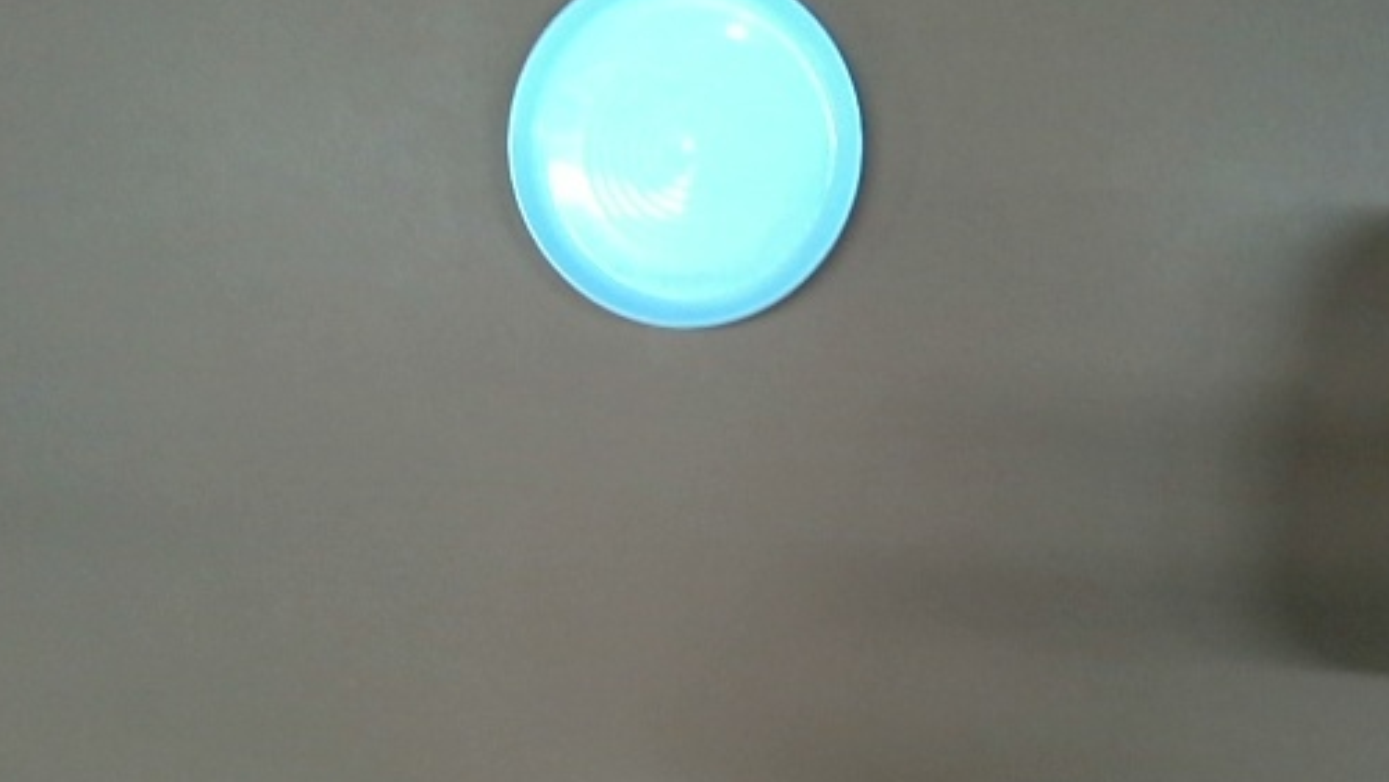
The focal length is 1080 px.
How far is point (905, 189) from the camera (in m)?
0.576
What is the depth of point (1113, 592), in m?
0.607
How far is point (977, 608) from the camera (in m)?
0.613
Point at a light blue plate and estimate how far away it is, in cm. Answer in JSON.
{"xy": [686, 120], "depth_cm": 57.0}
